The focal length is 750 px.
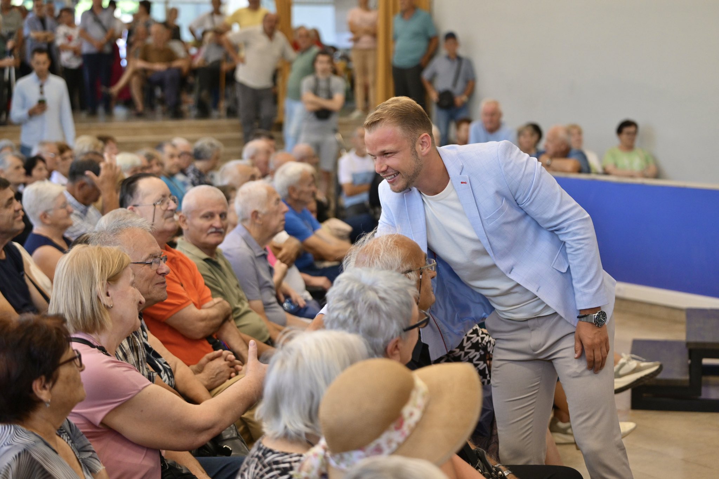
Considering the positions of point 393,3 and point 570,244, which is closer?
point 570,244

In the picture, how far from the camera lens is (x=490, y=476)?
2098mm

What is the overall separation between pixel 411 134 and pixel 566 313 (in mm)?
748

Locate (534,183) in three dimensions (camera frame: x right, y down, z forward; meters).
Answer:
(0.53, -0.17, 2.28)

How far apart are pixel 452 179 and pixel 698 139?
19.8ft

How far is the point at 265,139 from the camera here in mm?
7270

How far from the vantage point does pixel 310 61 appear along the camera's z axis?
371 inches

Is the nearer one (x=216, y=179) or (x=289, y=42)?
(x=216, y=179)

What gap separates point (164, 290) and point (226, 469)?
0.68 metres

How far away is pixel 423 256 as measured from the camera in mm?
2311

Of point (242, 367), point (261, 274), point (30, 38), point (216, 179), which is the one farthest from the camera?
point (30, 38)

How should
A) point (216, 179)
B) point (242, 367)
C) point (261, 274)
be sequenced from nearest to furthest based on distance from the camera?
point (242, 367) < point (261, 274) < point (216, 179)

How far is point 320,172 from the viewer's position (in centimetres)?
960

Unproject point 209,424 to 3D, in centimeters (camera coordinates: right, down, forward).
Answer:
(-42, 52, 211)

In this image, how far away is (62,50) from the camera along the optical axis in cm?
1025

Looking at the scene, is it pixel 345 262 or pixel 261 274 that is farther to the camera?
pixel 261 274

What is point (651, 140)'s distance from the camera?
25.8ft

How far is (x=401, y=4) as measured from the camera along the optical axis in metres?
10.0

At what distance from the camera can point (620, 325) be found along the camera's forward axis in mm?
5676

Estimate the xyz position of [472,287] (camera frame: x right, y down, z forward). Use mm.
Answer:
(374, 158, 2479)

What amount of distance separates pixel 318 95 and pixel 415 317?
291 inches

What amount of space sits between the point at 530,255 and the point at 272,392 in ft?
3.72

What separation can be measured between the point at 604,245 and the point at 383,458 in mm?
5246
